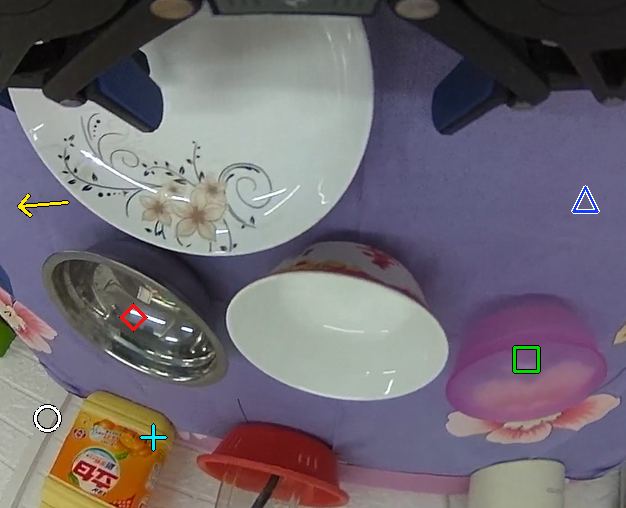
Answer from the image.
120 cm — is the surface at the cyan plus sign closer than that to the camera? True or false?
True
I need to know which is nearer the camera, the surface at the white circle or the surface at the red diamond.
surface at the red diamond
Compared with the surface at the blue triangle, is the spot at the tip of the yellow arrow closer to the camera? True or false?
False
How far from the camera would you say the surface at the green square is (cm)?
26.1
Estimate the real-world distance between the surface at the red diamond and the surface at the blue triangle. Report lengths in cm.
30.7
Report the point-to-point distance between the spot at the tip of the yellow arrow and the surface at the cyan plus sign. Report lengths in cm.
37.4
